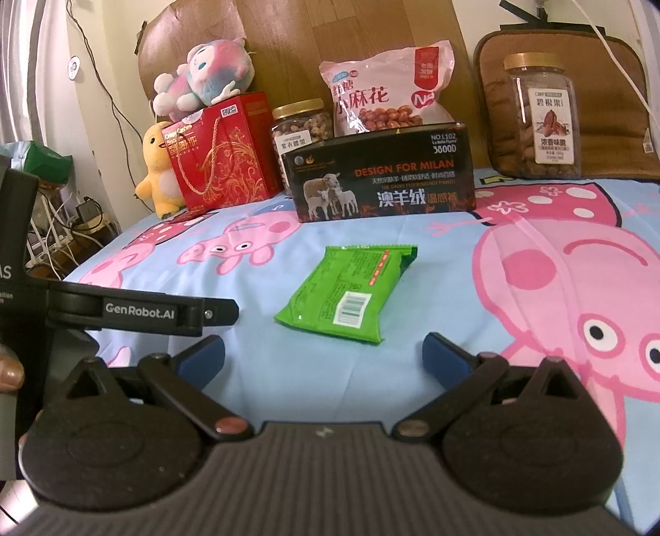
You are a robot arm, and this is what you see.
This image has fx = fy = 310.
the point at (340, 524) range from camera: 3cm
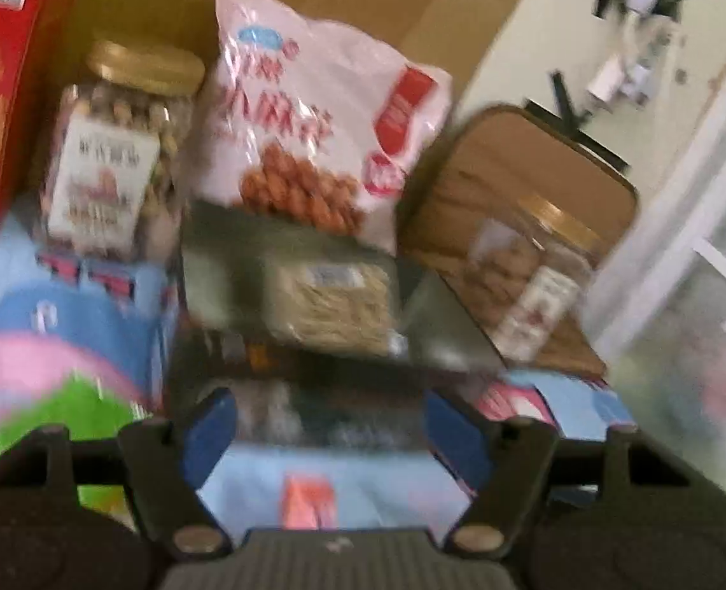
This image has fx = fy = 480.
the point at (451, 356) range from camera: 27cm
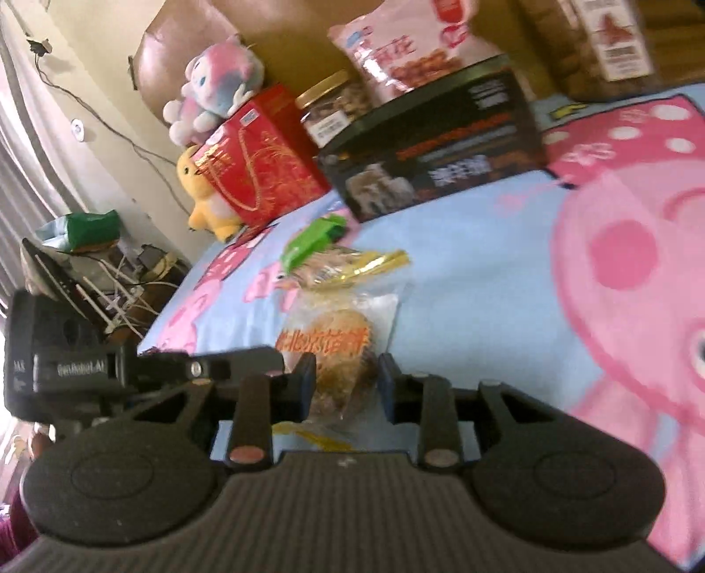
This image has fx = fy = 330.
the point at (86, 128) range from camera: 60cm
